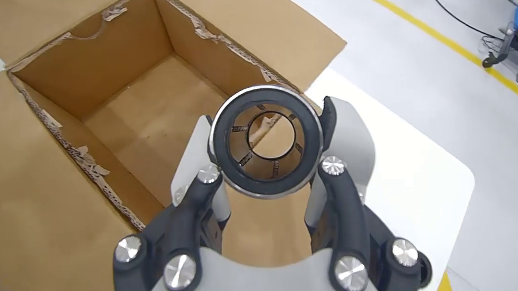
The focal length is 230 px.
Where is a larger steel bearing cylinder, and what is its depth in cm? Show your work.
Pixel: (265, 175)
Opposite edges: (247, 194), (284, 88)
Span in pixels = √((284 - 247)² + (194 - 88)²) = 112 px
Real span ≈ 4.9 cm
Depth = focal length × real span / span in pixels = 230 × 4.9 / 112 = 10.1 cm
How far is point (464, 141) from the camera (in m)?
1.25
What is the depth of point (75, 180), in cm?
21.7
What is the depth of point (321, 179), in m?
0.09
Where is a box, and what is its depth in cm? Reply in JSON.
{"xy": [115, 62], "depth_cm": 38.3}
